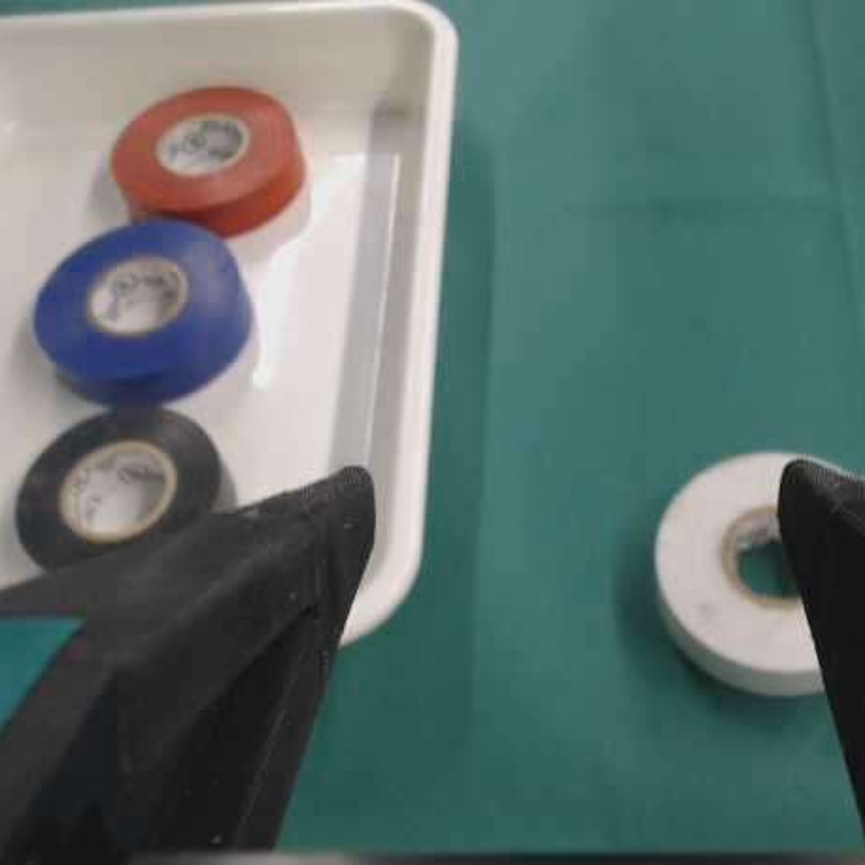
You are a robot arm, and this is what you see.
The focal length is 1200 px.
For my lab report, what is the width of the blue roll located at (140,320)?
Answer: 73 mm
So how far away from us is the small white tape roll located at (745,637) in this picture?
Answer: 361 mm
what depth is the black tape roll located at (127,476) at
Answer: 418 mm
